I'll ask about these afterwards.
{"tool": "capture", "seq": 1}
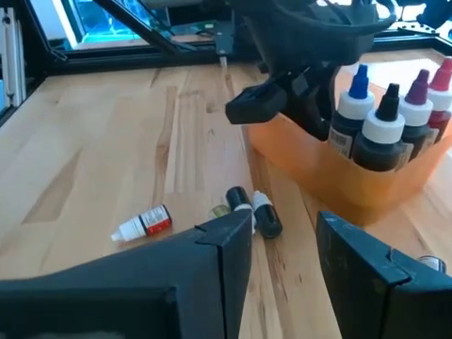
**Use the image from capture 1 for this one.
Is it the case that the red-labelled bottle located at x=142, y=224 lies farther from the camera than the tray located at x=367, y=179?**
yes

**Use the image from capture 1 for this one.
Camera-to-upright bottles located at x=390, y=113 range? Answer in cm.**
Depth: 20.3 cm.

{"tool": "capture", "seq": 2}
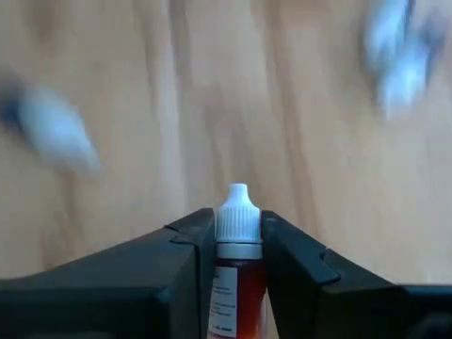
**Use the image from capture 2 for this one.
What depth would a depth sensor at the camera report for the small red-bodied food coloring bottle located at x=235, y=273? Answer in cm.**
Somewhere near 8.9 cm.

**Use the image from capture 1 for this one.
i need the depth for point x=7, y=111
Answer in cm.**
47.2 cm, roughly.

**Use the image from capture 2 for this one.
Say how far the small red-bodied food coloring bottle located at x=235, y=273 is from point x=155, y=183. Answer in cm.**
That's roughly 5.8 cm.

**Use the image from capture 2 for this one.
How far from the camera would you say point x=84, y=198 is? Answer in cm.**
It's 12.6 cm away.

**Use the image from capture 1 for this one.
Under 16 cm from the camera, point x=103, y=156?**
no

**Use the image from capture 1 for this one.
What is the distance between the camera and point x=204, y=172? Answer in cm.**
It's 33.0 cm away.

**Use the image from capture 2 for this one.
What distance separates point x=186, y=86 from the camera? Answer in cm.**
The depth is 14.7 cm.

